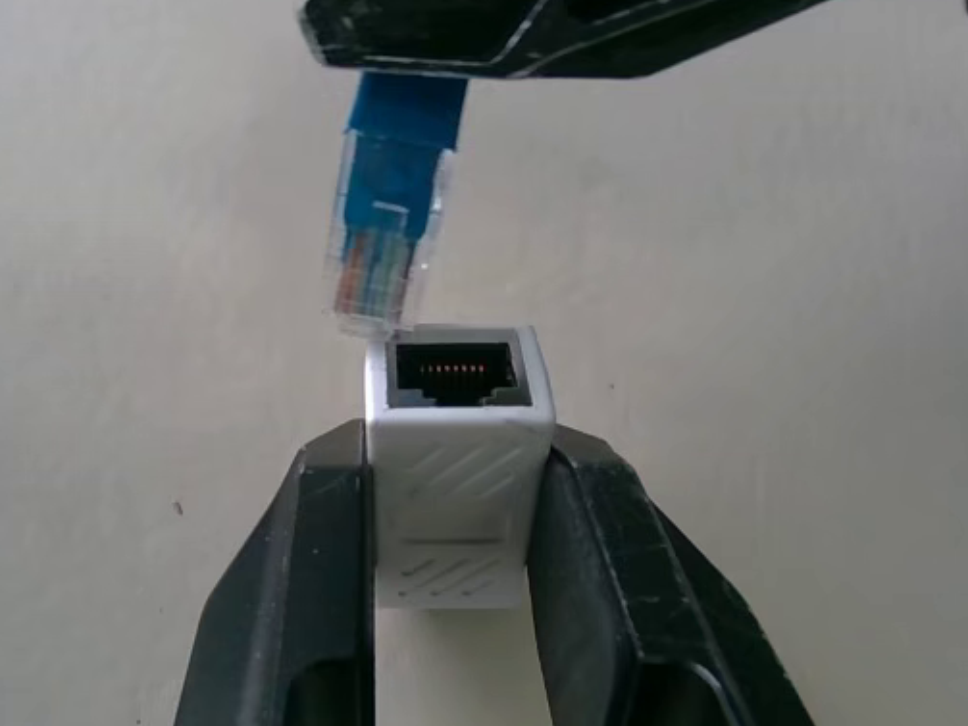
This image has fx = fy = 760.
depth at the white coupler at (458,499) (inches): 3
